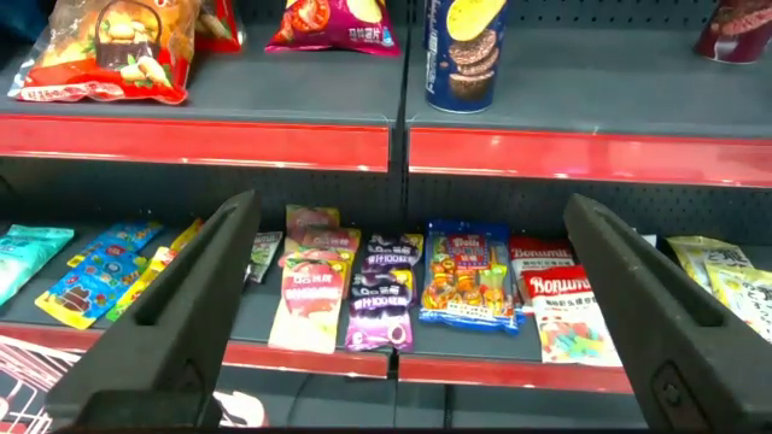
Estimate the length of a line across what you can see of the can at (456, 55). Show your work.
True span ≈ 6.4 cm
Endpoints: (427, 55), (500, 56)
Apparent span = sqrt((500 - 427)^2 + (56 - 55)^2) = 73 px
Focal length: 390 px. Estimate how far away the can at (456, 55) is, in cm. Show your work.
Distance from the camera = focal length * true span / apparent span = 390 * 6.4 / 73 = 34.2 cm
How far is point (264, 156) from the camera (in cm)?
35.6
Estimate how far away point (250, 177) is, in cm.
77.3
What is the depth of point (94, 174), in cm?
78.5
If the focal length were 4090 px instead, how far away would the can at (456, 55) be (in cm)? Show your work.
Distance from the camera = focal length * true span / apparent span = 4090 * 6.4 / 73 = 358.6 cm
